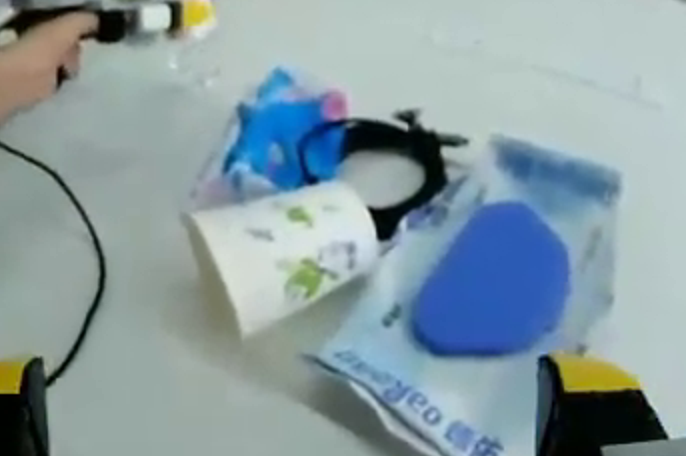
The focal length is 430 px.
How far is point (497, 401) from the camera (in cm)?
15.4
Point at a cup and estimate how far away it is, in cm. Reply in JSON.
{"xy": [281, 259], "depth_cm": 18.3}
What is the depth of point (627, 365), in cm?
15.0
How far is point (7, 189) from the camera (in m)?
0.366
